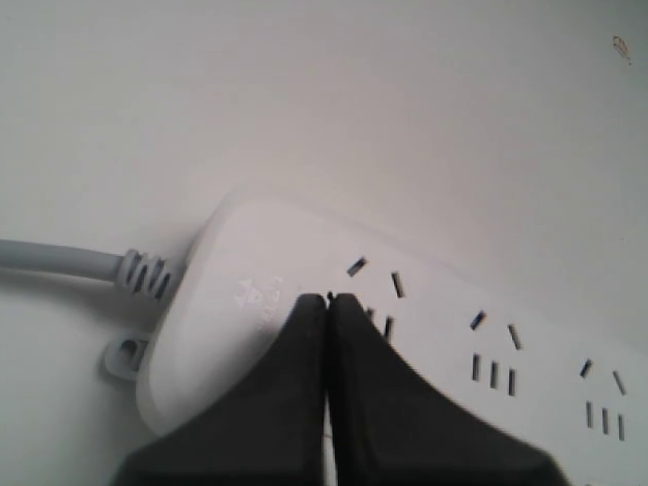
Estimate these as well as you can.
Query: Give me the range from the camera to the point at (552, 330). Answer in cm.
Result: 17.0 cm
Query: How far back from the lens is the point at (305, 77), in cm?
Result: 21.3 cm
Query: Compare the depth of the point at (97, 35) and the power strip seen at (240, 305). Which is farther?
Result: the point at (97, 35)
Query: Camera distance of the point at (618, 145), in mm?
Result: 288 mm
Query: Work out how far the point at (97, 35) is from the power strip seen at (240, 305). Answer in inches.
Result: 4.5 in
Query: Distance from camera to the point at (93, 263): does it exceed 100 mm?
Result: yes
